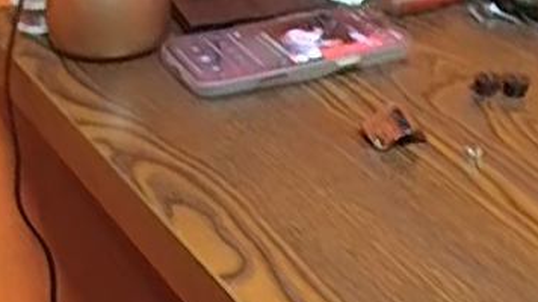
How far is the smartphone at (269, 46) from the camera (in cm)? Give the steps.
Opposite edges: (170, 71), (400, 31)
Real size across the line of sight ≈ 15.7 cm
Apparent size = √((400 − 170)² + (71 − 31)²) = 233 px
Focal length ≈ 880 px
Distance = focal length × real size / apparent size = 880 × 15.7 / 233 = 59.3 cm
